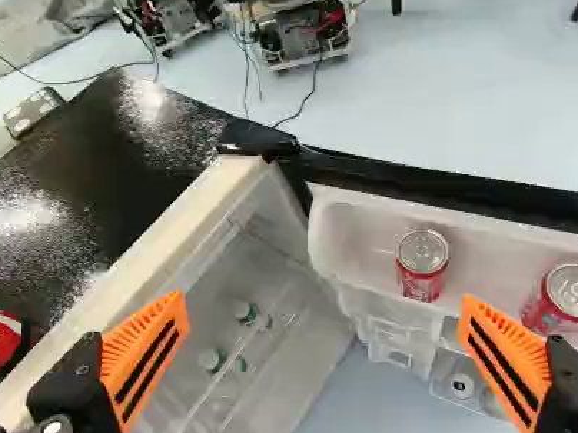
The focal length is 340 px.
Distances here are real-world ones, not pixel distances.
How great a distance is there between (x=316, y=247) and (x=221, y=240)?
0.107 meters

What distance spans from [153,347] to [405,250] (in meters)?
0.274

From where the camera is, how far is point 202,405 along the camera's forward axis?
712 millimetres

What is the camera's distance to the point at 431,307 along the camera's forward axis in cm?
39.6

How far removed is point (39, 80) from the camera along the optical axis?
2648 millimetres

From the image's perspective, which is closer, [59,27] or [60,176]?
[60,176]

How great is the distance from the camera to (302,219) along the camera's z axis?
0.499 metres

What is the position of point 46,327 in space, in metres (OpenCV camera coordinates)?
(-0.234, 0.109, 0.357)

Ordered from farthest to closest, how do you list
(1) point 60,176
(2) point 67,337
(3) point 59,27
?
(3) point 59,27, (1) point 60,176, (2) point 67,337

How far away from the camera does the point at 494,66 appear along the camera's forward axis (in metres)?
1.414

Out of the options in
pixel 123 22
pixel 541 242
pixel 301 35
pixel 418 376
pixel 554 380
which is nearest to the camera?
pixel 554 380

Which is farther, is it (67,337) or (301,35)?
(301,35)

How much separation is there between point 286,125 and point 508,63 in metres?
1.009

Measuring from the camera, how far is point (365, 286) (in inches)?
16.95

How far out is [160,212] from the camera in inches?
15.36

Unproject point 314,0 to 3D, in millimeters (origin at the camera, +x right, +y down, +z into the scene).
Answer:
(107, -881, 1413)

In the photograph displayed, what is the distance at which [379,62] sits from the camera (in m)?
1.654

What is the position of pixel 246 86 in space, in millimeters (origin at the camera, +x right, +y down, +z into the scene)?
(-217, -695, 1887)

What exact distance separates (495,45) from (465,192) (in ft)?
5.257

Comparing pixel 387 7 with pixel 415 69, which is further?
pixel 387 7

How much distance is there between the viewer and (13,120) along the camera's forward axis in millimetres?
2263

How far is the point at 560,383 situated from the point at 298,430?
38.24 inches

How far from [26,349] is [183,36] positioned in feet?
7.477
